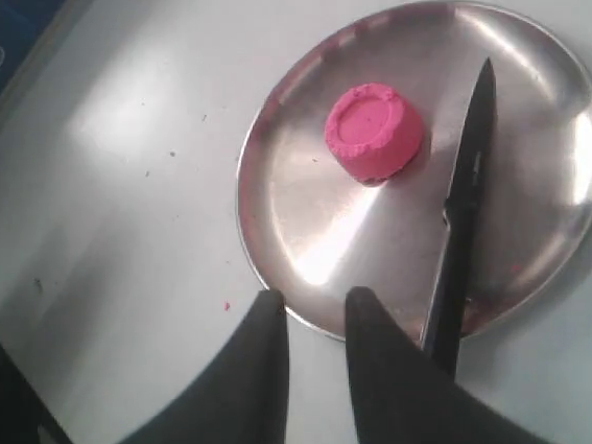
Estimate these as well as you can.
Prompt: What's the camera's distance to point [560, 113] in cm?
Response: 33.7

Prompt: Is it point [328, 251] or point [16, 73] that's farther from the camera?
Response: point [16, 73]

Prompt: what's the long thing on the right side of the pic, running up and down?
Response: It's a black knife with its tip pointing up.

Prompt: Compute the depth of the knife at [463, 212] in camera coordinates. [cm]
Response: 32.3

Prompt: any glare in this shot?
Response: Yes, there are bright reflections on the plate and on the white surface at the left.

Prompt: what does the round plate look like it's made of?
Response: shiny metal, probably steel

